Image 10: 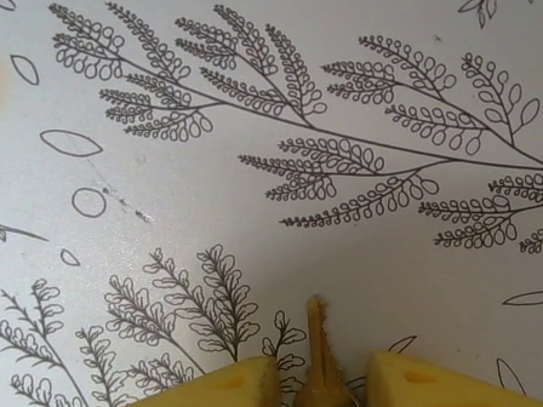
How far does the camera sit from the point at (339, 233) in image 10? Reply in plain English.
The depth is 8.7 cm.

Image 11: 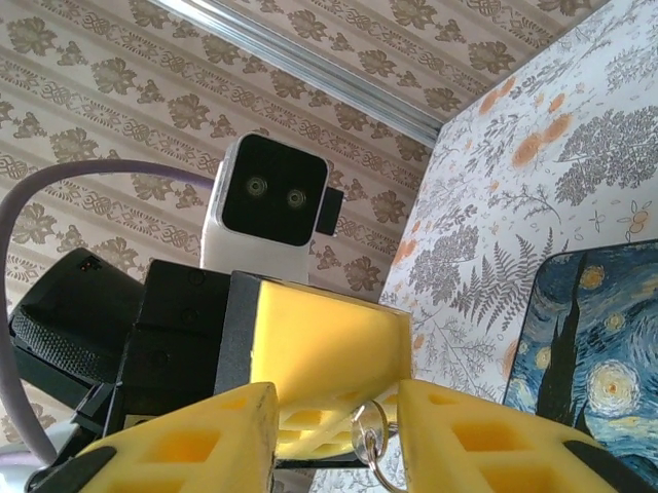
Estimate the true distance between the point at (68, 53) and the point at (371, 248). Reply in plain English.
Straight line: 63.0 cm.

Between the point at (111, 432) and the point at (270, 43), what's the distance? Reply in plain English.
74.8 cm

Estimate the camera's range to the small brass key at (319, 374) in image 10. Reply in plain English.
Approximately 9.1 cm.

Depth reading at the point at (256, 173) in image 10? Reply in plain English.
The depth is 8.7 cm.

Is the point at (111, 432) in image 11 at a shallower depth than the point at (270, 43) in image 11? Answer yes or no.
yes

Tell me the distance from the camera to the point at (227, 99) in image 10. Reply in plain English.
The depth is 8.5 cm.

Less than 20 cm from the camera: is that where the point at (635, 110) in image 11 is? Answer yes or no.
no

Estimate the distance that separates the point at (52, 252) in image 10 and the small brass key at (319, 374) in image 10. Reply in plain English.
About 5.6 cm apart.

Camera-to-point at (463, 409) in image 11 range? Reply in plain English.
I'd say 7.5 cm.

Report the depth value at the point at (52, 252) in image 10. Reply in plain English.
Looks like 9.4 cm.

